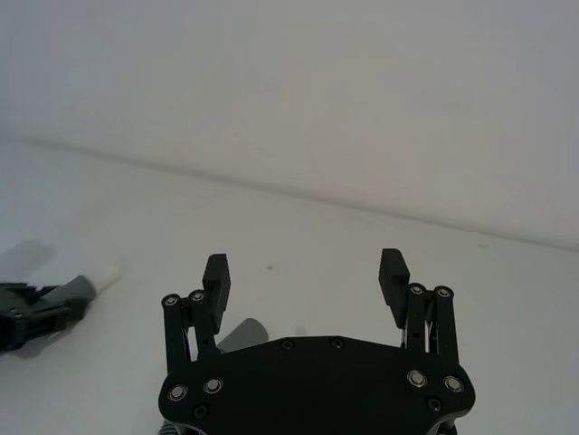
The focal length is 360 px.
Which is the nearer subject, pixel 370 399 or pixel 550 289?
pixel 370 399

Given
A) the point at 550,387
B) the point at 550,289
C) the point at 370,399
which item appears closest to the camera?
the point at 370,399

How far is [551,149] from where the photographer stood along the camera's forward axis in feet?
1.348

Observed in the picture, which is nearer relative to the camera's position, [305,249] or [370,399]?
[370,399]

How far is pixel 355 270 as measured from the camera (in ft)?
1.335

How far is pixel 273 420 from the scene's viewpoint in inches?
3.67

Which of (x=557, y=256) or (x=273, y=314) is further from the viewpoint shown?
(x=557, y=256)

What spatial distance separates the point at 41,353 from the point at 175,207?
0.237 metres

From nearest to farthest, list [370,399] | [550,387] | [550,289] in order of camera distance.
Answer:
[370,399] → [550,387] → [550,289]

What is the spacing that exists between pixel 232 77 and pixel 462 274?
0.373m

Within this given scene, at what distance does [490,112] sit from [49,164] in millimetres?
643

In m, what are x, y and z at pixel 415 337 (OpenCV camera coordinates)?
(0.047, 0.046, 0.135)

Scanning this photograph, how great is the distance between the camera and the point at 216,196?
52.1 cm

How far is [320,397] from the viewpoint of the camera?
100mm

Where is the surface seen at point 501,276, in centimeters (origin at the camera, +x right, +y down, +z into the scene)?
(24.5, 6.9, 41.1)

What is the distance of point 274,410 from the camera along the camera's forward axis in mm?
96

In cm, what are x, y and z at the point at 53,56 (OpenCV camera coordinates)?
(-34.2, -23.2, 50.7)

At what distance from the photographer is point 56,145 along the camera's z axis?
23.76 inches

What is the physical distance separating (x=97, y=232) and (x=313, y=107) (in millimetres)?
314

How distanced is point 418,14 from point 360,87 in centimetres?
9.5

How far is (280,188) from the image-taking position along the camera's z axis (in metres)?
0.533

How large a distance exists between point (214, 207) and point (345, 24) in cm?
28.1

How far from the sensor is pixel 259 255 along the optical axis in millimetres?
420
